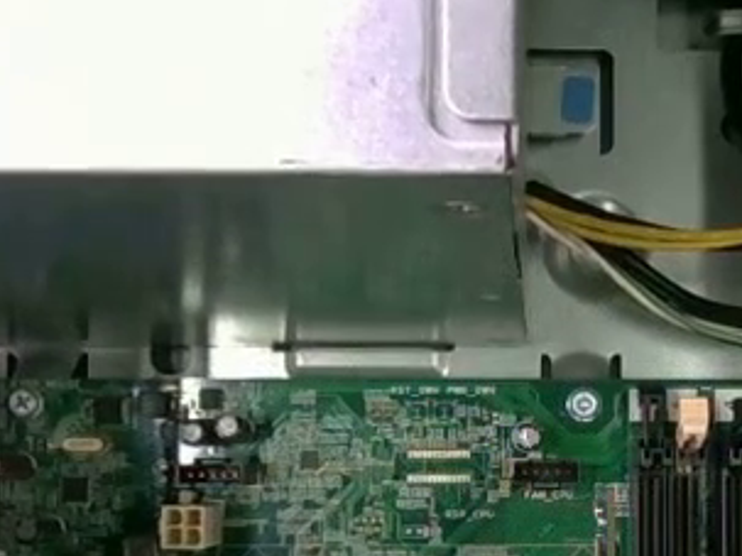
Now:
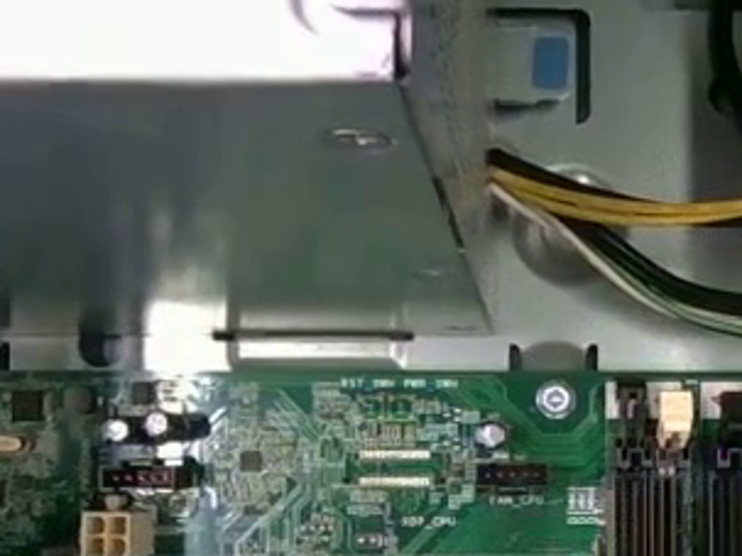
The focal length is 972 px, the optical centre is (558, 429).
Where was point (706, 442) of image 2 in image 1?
[720, 443]
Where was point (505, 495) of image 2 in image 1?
[539, 491]
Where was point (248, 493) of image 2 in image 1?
[307, 489]
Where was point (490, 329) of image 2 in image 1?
[526, 341]
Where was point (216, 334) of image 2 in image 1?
[276, 345]
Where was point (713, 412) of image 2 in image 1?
[726, 416]
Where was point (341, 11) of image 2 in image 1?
[466, 121]
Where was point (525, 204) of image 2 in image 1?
[557, 229]
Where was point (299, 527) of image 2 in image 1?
[353, 520]
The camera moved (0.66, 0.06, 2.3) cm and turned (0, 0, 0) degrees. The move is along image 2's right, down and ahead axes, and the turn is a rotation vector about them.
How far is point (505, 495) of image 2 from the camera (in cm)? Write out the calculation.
Match in image 1: (539, 491)
Lens distortion: small
Corrected for the turn = (539, 491) rotated by (0, 0, 0) degrees = (539, 491)
Parallax in x = 539 - 505 = 34 px
Pixels from centre = 539 - 558 = -19 px
Depth = (focal length × move right - pixels from centre × move ahead) / parallax = (972 × 0.66 - (-19) × 2.3) / 34 = (641.52 - (-43.7)) / 34 = 685.22 / 34 = 20.2 cm
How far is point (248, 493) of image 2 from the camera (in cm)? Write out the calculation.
Match in image 1: (307, 489)
Lens distortion: small
Corrected for the turn = (307, 489) rotated by (0, 0, 0) degrees = (307, 489)
Parallax in x = 307 - 248 = 59 px
Pixels from centre = 307 - 558 = -251 px
Depth = (focal length × move right - pixels from centre × move ahead) / parallax = (972 × 0.66 - (-251) × 2.3) / 59 = (641.52 - (-577.3)) / 59 = 1218.82 / 59 = 20.7 cm
